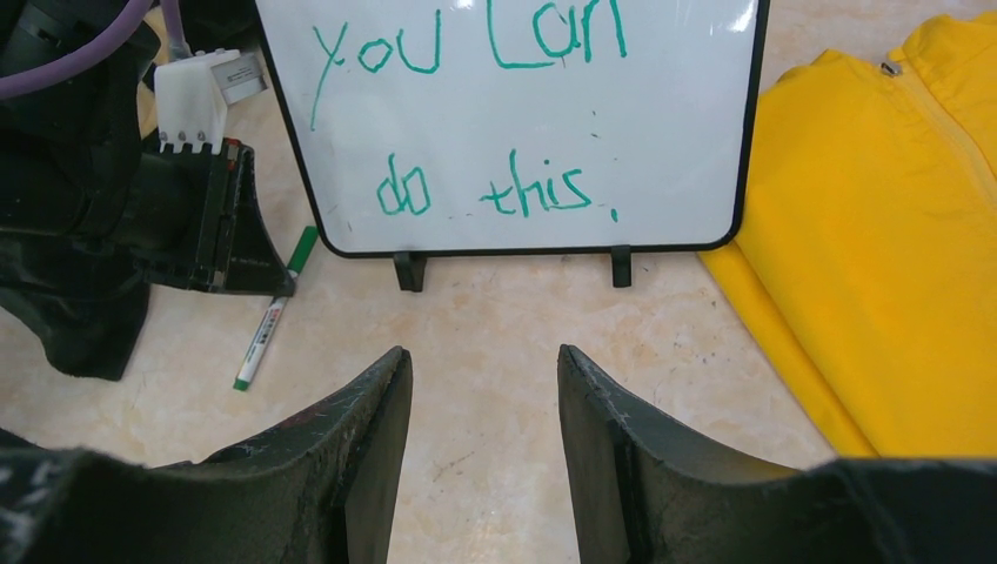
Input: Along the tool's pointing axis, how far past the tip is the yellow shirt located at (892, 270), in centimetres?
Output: I'd say 12.7 cm.
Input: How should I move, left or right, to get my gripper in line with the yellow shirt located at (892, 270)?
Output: Right, no doubt.
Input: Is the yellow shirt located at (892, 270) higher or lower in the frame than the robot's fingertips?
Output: In the frame, the yellow shirt located at (892, 270) appears higher than the robot's fingertips.
